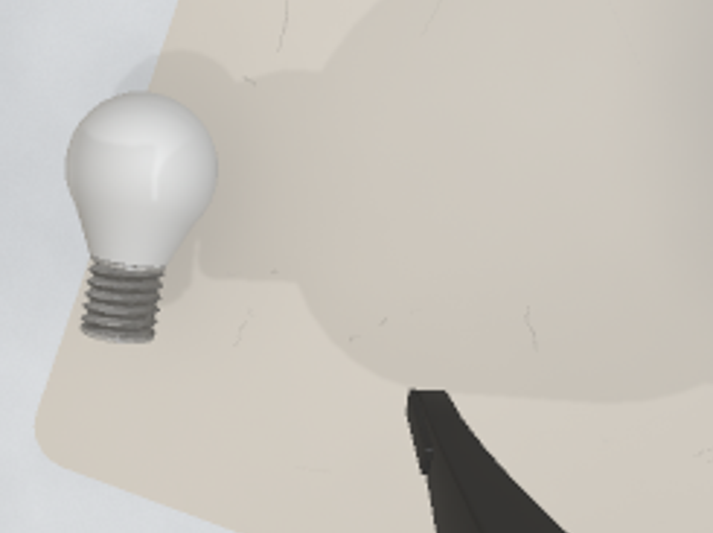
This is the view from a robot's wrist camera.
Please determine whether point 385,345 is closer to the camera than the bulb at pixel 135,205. no
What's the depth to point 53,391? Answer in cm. 19.0cm
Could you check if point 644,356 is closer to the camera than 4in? no
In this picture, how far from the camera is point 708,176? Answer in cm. 19.7cm
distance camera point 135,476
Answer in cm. 19.4cm
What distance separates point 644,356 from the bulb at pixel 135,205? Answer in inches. 4.9in
